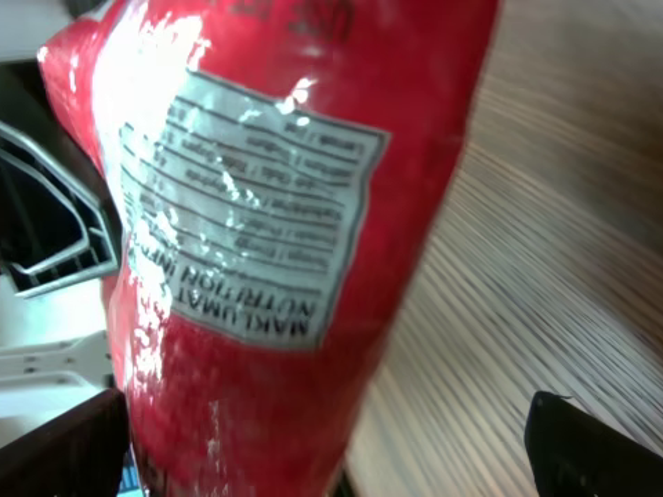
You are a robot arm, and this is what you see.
the surface at (583, 372) / the surface at (576, 42) distance	9.6 cm.
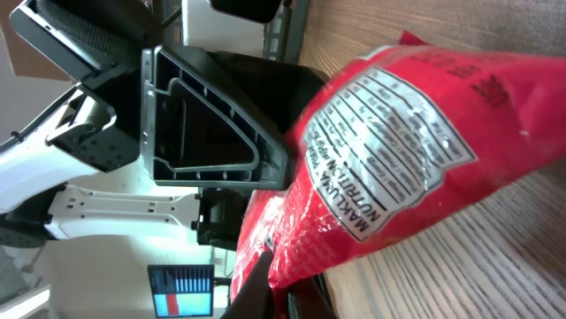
the surface at (111, 266) / the surface at (257, 188) distance	397.8 cm.
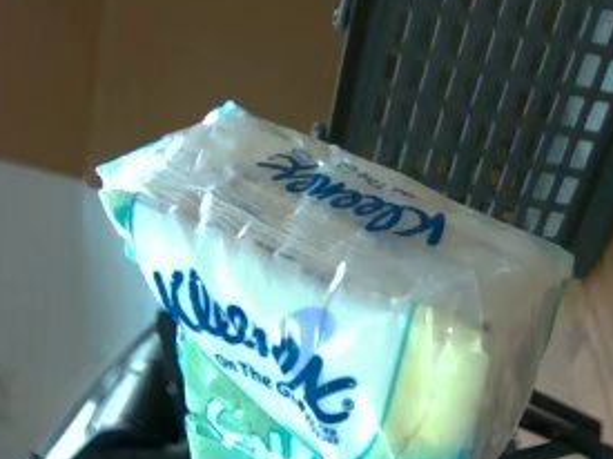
the surface at (429, 30) / the surface at (72, 226) distance	290.9 cm.
